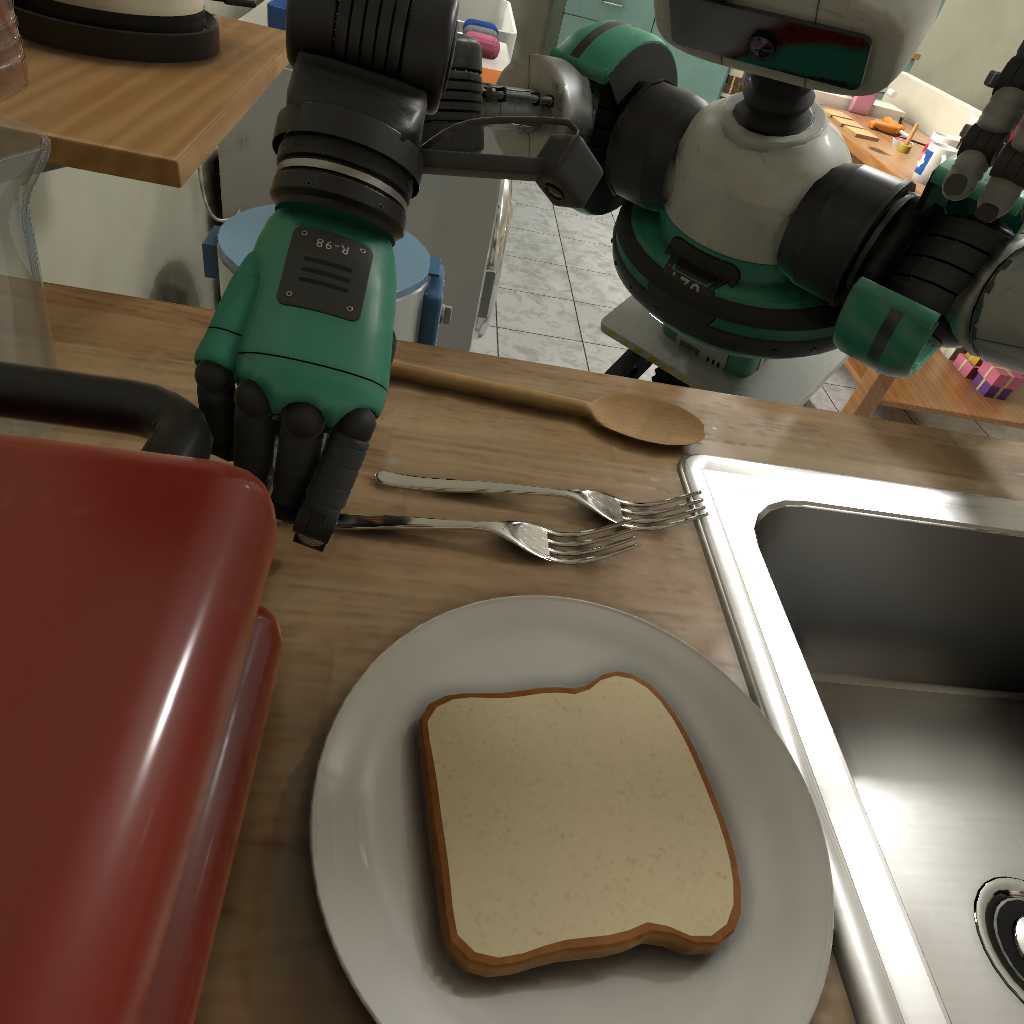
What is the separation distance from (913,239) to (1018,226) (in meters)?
0.09

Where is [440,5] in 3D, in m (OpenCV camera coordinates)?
(-0.030, -0.215, 0.299)

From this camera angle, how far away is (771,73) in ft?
1.94

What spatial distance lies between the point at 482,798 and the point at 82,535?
0.532 feet

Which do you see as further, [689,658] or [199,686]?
[689,658]

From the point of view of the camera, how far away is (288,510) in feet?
1.02

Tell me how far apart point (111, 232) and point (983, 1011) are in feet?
4.14

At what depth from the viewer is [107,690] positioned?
0.16 metres

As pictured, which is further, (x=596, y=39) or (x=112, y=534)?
(x=596, y=39)

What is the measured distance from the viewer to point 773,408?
0.56m

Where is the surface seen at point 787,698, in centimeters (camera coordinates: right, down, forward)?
(13.6, 9.2, 34.8)

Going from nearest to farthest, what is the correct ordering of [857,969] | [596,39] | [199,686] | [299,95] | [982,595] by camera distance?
[199,686] → [857,969] → [299,95] → [982,595] → [596,39]

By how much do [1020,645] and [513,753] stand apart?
52.1 centimetres

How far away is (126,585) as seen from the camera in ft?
0.58

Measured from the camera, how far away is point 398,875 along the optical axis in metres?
0.25

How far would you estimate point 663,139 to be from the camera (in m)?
0.73

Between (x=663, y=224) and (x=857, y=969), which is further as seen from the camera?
(x=663, y=224)

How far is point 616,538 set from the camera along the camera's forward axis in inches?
16.18

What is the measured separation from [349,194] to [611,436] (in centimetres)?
25.0

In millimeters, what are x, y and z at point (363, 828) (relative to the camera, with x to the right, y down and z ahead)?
(-53, 114, 252)

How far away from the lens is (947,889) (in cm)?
47.9

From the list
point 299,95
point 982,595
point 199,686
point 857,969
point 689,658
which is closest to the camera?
point 199,686

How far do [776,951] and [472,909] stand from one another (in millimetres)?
111
